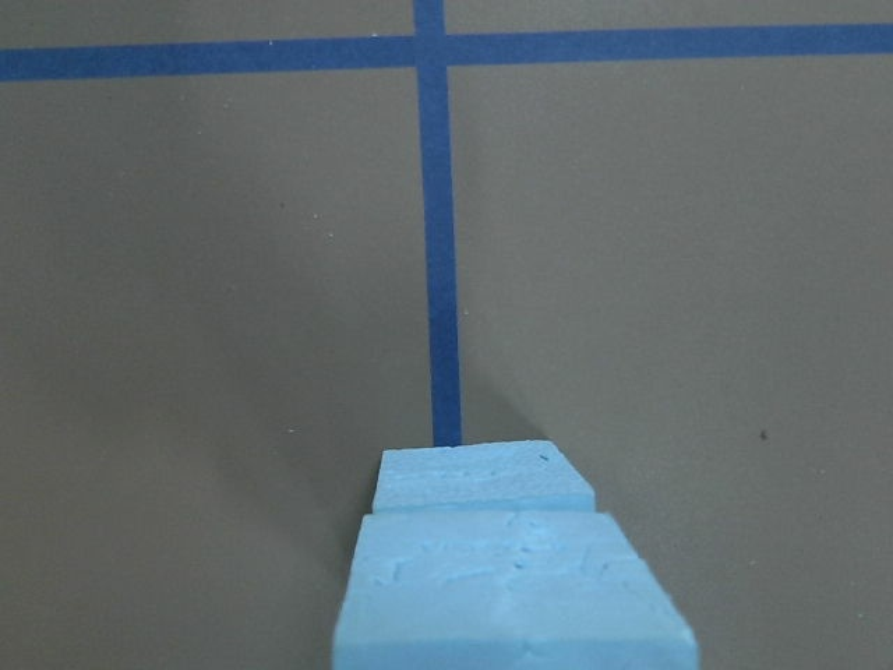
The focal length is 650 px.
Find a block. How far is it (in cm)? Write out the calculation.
Pixel: (497, 475)
Endpoints: (378, 477), (580, 476)
Apparent span = √((580 - 378)² + (477 - 476)²) = 202 px
True span ≈ 5.9 cm
Depth = focal length · true span / apparent span = 650 · 5.9 / 202 = 19.0 cm
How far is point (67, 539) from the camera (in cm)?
21.8
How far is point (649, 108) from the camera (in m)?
0.214
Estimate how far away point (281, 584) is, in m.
0.223
